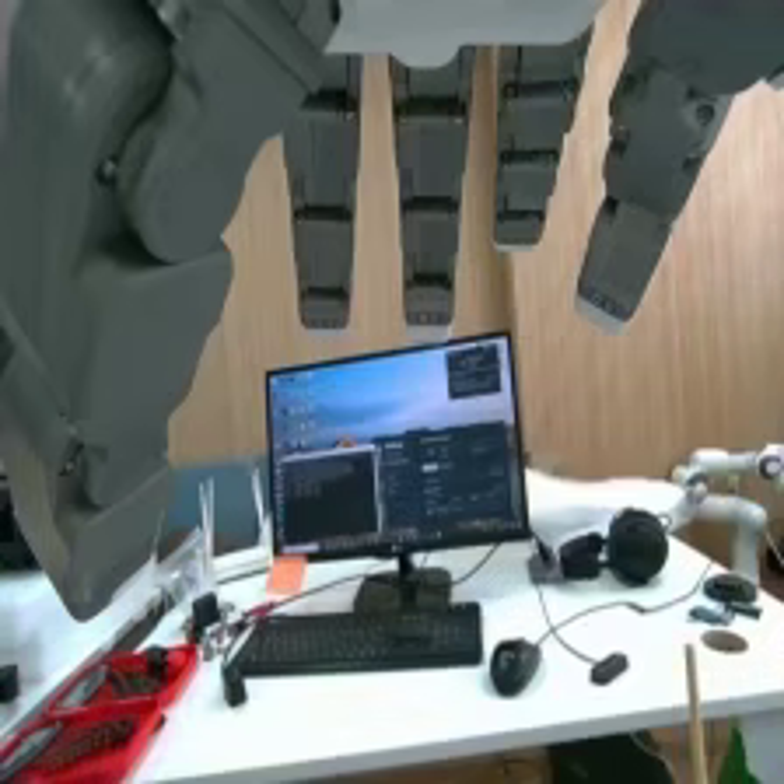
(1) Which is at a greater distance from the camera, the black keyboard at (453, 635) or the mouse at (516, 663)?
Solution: black keyboard
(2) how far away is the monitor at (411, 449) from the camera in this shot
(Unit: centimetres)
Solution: 100.6
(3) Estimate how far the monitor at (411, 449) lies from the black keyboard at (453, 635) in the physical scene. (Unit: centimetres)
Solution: 29.7
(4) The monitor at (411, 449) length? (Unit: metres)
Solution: 0.529
